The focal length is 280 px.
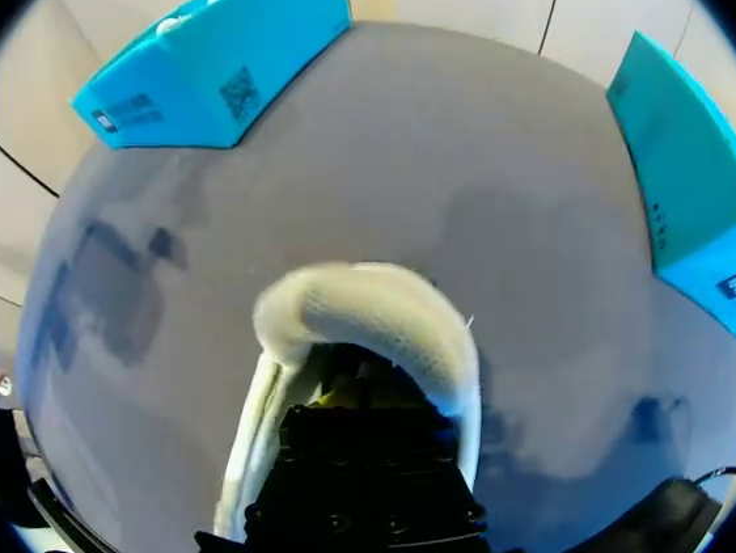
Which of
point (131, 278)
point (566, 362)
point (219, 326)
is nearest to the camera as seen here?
point (566, 362)

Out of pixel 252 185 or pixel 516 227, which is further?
pixel 252 185

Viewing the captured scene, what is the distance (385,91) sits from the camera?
0.227 m

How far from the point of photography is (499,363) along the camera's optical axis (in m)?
0.144

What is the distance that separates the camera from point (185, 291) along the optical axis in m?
0.179

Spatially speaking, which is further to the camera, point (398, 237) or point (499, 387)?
point (398, 237)

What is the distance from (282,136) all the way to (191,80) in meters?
0.101

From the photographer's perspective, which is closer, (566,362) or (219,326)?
(566,362)

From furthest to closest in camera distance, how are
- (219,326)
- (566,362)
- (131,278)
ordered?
(131,278)
(219,326)
(566,362)

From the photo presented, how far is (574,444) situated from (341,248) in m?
0.210

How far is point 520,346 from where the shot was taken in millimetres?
146

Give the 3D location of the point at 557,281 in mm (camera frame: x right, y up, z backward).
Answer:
(128, -3, -155)

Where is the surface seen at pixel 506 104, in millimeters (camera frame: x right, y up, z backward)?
(139, 173, -212)

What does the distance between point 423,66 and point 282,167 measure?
202 millimetres

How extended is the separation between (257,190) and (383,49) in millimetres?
251

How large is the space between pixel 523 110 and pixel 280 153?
23.8cm

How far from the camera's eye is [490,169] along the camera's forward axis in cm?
18.7

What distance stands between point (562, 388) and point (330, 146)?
247mm

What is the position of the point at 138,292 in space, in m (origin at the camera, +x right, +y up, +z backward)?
(-0.207, -0.014, -0.184)

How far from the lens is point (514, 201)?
0.176 metres

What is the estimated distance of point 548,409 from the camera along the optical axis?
0.428 feet

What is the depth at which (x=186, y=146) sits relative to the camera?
0.767ft

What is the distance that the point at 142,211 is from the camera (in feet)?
0.706
